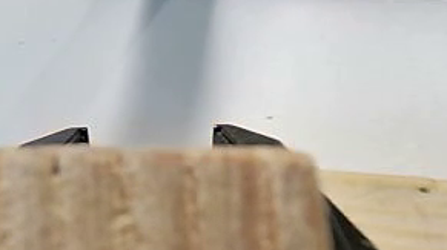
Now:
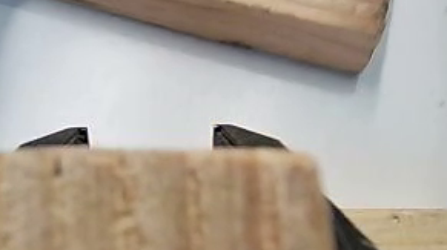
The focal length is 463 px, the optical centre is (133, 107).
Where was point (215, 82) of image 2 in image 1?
out of view
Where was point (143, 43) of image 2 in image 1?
out of view
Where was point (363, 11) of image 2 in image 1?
out of view
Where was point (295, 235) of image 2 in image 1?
on the gripper
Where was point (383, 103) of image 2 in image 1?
out of view
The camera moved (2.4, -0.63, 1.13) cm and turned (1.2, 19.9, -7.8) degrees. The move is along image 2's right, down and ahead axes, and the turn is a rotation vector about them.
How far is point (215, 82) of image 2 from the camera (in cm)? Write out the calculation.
Match in image 1: out of view, so can't triangulate
Depth: about 19.8 cm
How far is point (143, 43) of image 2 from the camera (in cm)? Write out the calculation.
Match in image 1: out of view, so can't triangulate
Depth: about 20.9 cm
